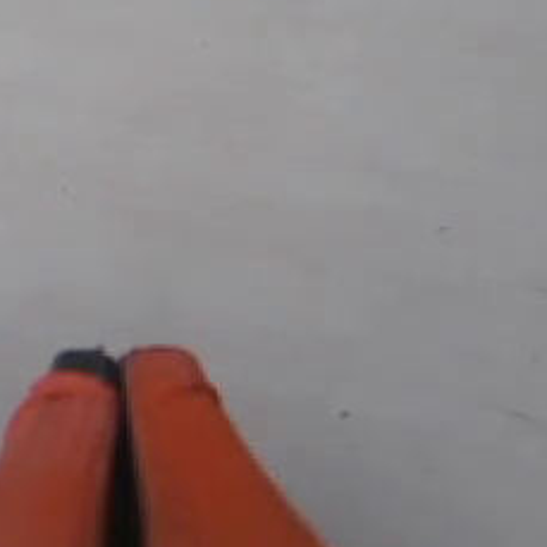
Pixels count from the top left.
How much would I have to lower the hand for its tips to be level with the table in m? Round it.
0.21

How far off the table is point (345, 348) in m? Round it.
0.00

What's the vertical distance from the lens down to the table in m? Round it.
0.33

